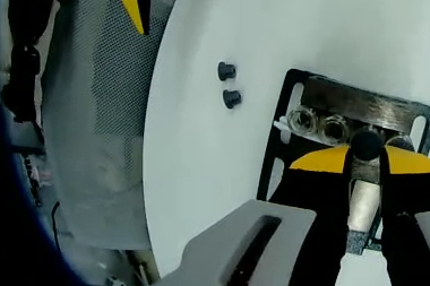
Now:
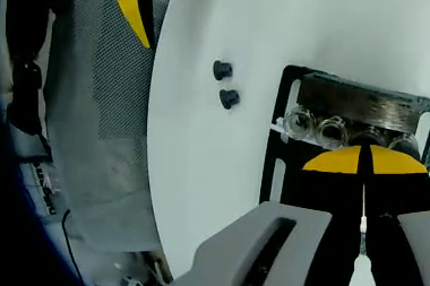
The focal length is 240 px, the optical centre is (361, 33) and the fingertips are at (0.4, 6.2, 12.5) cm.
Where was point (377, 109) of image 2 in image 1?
[375, 109]
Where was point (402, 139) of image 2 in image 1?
[397, 137]
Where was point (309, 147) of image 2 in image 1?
[310, 144]
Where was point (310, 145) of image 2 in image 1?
[312, 142]
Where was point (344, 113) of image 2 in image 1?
[344, 112]
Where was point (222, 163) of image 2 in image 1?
[221, 162]
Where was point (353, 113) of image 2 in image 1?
[353, 112]
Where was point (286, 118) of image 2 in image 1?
[290, 116]
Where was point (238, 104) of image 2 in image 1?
[240, 104]
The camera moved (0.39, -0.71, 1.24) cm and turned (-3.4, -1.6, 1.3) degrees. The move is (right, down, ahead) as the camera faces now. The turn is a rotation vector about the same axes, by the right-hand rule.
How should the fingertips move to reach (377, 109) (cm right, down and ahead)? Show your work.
Same point in image 1: (375, 109)
Lens distortion: small
Corrected for the turn = (375, 109) rotated by (3.4, 1.6, -1.3) degrees = (383, 93)
Parallax in y = 93 − 109 = -16 px
Pixels from centre = 93 − 33 = 60 px
Depth = (focal length × move down − pixels from centre × move ahead) / parallax = (240 × (-0.71) − 60 × 1.24) / (-16) = (-170.4 − 74.4) / (-16) = -244.8 / (-16) = 15.3 cm
Right of the camera ≈ 1.0 cm
Down from the camera ≈ 5.0 cm
Offset = (right, down, depth) − fingertips = (1.0, 5.0, 15.3) − (0.4, 6.2, 12.5) = (0.6, -1.2, 2.8) cm
Would the fingertips close on that exact spot? no
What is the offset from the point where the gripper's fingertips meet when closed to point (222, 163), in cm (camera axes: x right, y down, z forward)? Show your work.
Same point in image 1: (221, 162)
Lens distortion: noticeable, but triangulation still works here
Corrected for the turn = (221, 162) rotated by (3.4, 1.6, -1.3) degrees = (236, 145)
Parallax in y = 145 − 163 = -18 px
Pixels from centre = 145 − 33 = 112 px
Depth = (focal length × move down − pixels from centre × move ahead) / parallax = (240 × (-0.71) − 112 × 1.24) / (-18) = (-170.4 − 138.88) / (-18) = -309.28 / (-18) = 17.2 cm
Right of the camera ≈ -12.9 cm
Down from the camera ≈ 12.1 cm
Offset = (right, down, depth) − fingertips = (-12.9, 12.1, 17.2) − (0.4, 6.2, 12.5) = (-13.3, 5.9, 4.7) cm
Would the fingertips close on that exact spot? no
